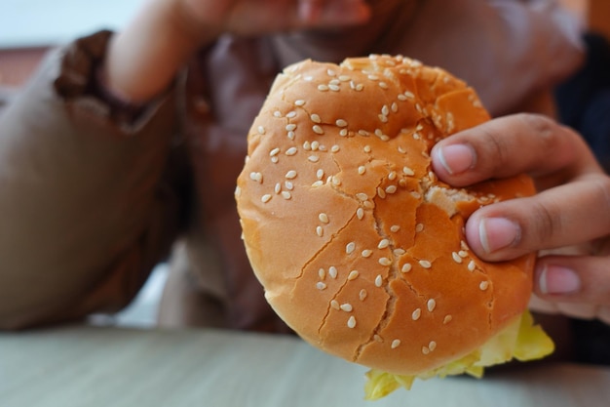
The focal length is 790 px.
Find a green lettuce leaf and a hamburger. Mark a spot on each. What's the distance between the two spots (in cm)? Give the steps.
Green lettuce leaf: at (474, 361), depth: about 24.4 cm
Hamburger: at (378, 224), depth: about 23.4 cm
Offset across the image: about 5.2 cm
Depth offset = 24.4 - 23.4 = 1.0 cm
Straight-line distance = sqrt(offset across the image^2 + depth offset^2) = sqrt(5.2^2 + 1.0^2) = 5.3 cm
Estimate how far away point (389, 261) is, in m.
0.230
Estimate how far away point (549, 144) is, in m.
0.272
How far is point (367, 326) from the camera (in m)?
0.228
